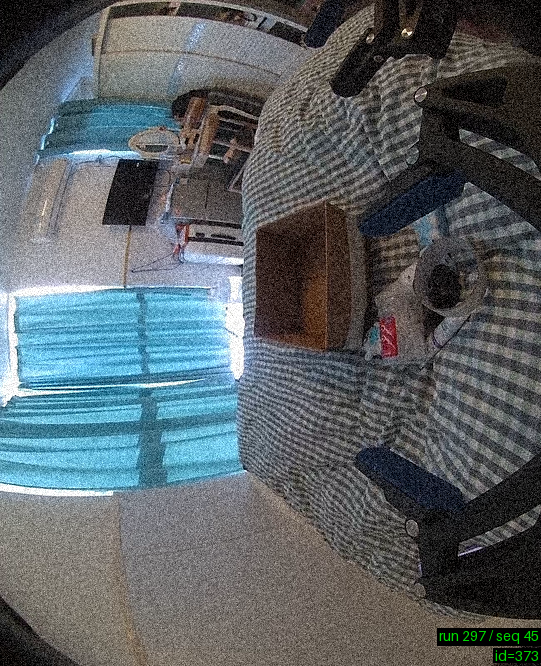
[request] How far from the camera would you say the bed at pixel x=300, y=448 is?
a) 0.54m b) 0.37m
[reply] a)
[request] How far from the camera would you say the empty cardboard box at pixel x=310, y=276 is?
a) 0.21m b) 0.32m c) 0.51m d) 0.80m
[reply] c)
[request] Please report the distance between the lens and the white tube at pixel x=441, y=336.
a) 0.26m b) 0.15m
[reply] a)
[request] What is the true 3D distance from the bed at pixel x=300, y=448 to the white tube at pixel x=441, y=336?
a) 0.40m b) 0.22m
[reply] a)
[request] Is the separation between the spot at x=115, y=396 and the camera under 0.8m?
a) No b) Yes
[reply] a)
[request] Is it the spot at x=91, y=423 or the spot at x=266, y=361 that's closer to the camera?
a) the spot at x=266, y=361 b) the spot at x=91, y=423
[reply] a)
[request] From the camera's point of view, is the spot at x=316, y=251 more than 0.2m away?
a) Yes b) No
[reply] a)
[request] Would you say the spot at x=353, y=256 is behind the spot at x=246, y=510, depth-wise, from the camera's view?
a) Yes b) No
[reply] b)
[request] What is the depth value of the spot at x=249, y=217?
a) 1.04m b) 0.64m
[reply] b)
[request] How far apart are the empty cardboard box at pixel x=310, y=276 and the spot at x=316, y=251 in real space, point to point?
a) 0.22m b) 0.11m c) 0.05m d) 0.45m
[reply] c)
